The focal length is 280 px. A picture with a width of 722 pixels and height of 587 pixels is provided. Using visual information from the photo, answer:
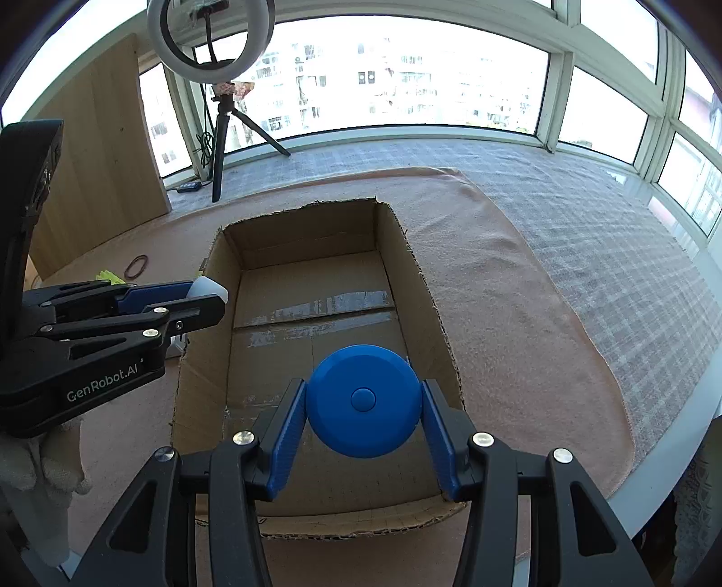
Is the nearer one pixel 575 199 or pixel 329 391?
pixel 329 391

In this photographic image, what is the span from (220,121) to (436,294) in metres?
0.457

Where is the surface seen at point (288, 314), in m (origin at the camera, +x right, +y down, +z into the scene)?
(-0.068, 0.001, 0.252)

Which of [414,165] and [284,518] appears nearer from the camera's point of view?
[284,518]

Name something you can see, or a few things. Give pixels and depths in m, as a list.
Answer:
- tripod (221, 136): 0.367 m
- round blue case (363, 400): 0.110 m

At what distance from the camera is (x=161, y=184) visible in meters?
0.383

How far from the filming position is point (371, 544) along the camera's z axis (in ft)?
0.468

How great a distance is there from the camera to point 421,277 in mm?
192

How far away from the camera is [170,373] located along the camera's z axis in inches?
8.83

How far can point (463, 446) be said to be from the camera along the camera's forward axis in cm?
7.2

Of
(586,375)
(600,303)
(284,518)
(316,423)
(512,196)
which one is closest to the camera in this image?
(316,423)

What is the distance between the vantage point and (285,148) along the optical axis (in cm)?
50.5

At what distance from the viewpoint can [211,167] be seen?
1.518 feet

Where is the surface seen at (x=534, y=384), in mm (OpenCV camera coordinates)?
(150, 61, 204)

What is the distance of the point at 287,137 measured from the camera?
0.525 m

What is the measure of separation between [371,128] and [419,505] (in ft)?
2.210

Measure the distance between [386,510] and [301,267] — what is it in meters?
0.239

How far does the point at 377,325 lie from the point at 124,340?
0.195 meters
